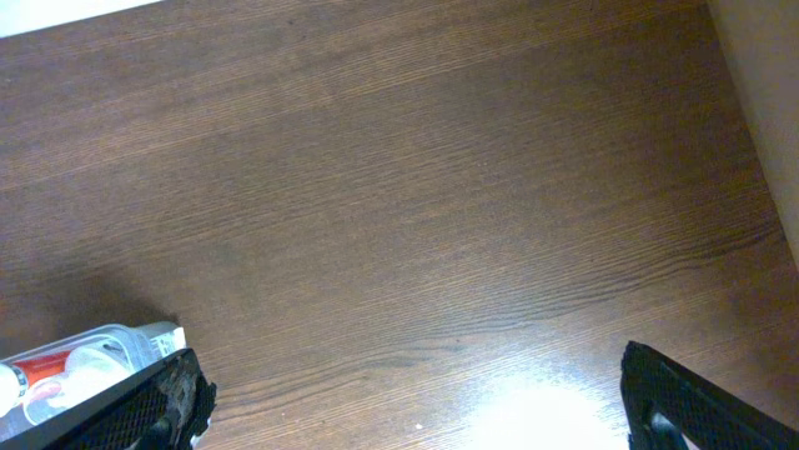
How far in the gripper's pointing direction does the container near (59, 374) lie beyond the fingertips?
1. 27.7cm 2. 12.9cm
2.

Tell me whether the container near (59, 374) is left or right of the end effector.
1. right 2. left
2.

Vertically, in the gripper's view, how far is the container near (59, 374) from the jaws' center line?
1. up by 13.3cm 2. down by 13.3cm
2.

